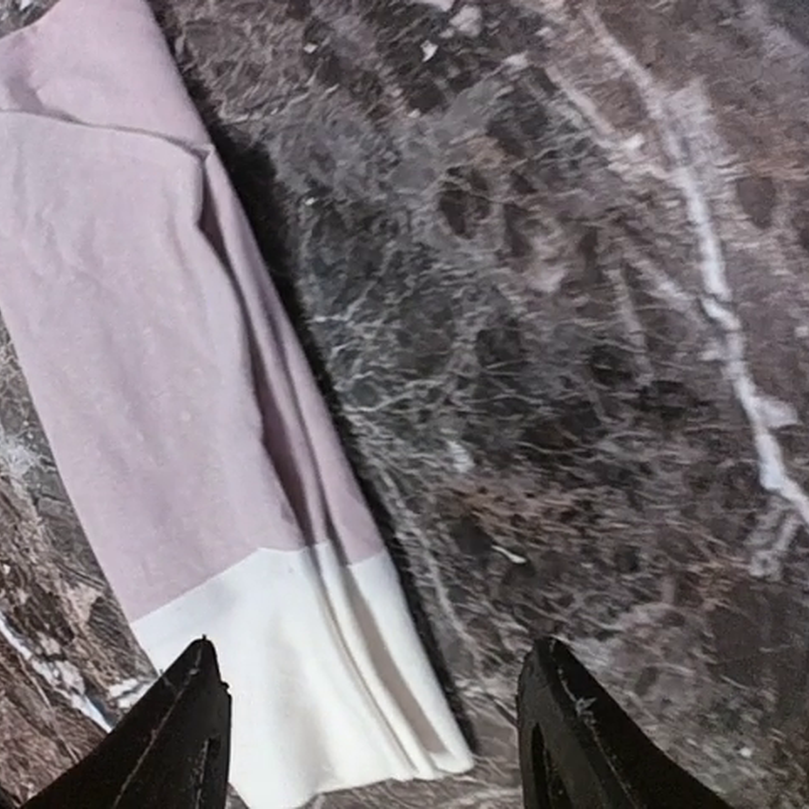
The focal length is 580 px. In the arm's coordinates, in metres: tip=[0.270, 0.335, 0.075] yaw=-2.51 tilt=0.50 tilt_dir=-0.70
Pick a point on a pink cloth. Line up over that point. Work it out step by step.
Pink cloth: at (208, 476)
Going straight down, the gripper lands at: (400, 606)
Offset right in the image ~ -0.052 m
Offset up in the image ~ 0.036 m
Image right, in the arm's axes = (cos(yaw), sin(yaw)) = (cos(-2.51), sin(-2.51)) = (-0.807, -0.590)
Image up, in the arm's axes = (-sin(yaw), cos(yaw)) = (0.590, -0.807)
Move = offset right * image right + offset up * image up = -0.052 * (-0.807, -0.590) + 0.036 * (0.590, -0.807) = (0.063, 0.002) m
Target = tip + move = (0.270, 0.335) + (0.063, 0.002) = (0.333, 0.337) m
Length of the move = sqrt(0.063**2 + 0.002**2) = 0.063 m
Already lined up (within 0.02 m)? 0.063 >= 0.02, so no
